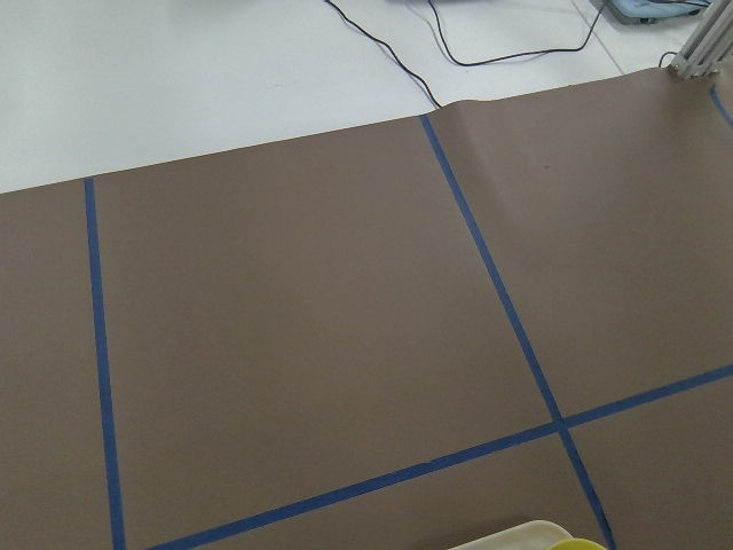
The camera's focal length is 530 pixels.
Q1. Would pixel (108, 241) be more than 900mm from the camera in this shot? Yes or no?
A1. No

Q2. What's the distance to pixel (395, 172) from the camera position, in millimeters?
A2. 625mm, roughly.

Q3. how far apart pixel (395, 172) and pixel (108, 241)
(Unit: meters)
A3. Around 0.324m, point to point.

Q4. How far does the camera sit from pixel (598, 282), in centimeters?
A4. I'd estimate 57.7cm.

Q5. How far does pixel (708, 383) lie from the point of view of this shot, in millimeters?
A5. I'd estimate 533mm.

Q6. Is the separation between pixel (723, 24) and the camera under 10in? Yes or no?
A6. No

